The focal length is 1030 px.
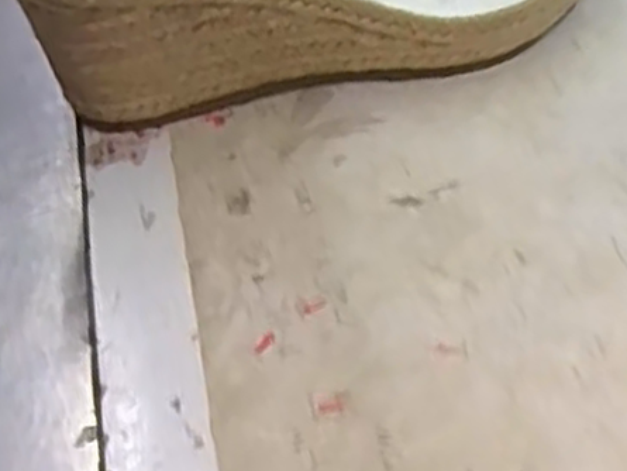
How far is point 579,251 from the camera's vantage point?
302 mm

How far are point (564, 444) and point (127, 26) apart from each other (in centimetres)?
16.0

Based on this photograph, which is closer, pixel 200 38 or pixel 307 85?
pixel 200 38

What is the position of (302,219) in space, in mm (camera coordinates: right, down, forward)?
(-3, -5, 306)

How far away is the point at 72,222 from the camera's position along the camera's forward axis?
0.330 m

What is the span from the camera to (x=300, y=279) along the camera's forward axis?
29.3cm

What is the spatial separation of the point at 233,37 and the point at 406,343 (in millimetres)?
103

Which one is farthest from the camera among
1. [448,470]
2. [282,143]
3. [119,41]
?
[282,143]

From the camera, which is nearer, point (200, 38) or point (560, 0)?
point (200, 38)

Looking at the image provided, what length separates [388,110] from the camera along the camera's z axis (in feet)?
1.104

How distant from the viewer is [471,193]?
31.5cm

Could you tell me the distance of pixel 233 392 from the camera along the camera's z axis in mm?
273

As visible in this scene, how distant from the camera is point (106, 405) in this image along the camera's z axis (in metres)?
0.265

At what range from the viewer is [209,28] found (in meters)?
0.297

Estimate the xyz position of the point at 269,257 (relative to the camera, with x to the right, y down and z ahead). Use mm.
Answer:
(-12, 6, 298)

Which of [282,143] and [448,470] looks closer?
[448,470]

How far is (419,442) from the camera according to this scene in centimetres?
26.5

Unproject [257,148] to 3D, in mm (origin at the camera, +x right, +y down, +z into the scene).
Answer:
(-18, -27, 324)

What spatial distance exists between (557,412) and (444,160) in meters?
0.087

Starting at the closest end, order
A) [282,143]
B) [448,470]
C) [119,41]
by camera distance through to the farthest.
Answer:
[448,470] < [119,41] < [282,143]

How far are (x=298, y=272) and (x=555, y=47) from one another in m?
0.134

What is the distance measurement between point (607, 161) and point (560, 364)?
78 mm

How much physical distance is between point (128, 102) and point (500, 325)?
0.420 ft
